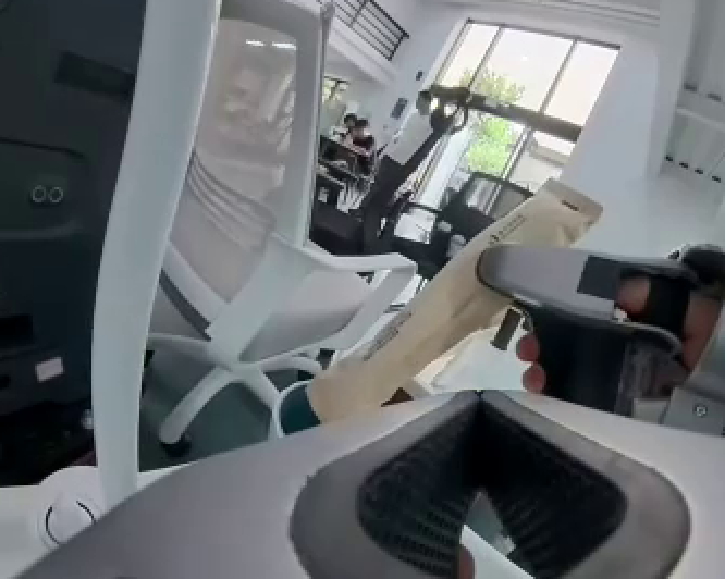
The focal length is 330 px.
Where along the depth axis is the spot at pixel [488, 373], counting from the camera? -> 64.6 cm
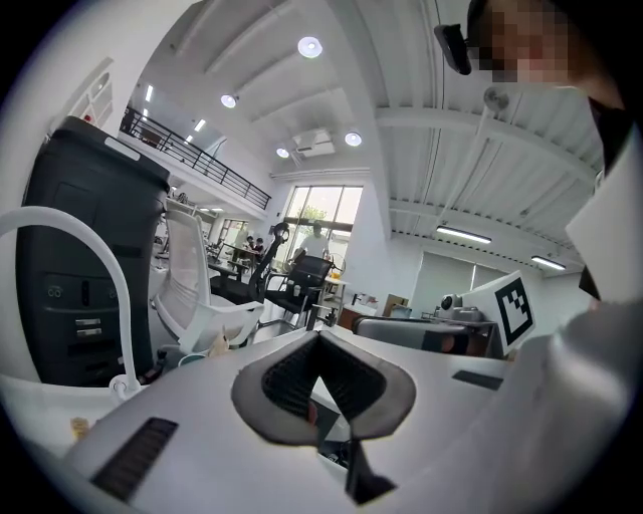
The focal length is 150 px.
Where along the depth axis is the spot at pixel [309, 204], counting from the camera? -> 551.5 cm
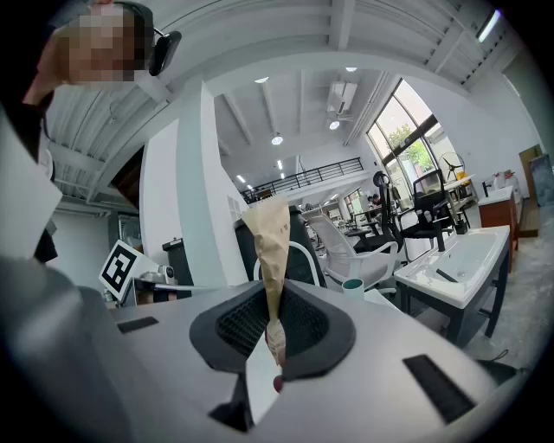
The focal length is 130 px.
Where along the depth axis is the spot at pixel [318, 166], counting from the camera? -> 576.5 cm
